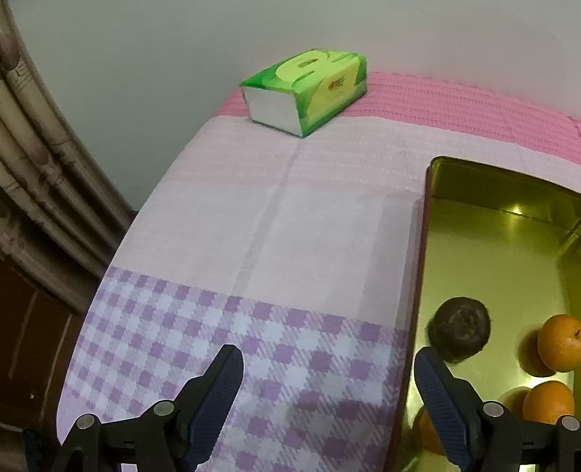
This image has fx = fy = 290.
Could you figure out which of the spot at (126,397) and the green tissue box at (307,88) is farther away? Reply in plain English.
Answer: It would be the green tissue box at (307,88).
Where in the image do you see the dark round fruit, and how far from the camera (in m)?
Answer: (461,328), 0.146 metres
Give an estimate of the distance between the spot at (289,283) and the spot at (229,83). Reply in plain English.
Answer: Roughly 0.445 metres.
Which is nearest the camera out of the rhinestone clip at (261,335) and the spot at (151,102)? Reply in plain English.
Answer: I don't see a rhinestone clip.
